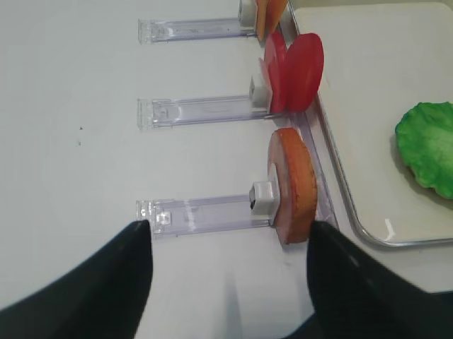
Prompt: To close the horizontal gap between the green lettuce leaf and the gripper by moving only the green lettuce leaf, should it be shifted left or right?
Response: left

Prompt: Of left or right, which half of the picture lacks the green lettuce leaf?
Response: left

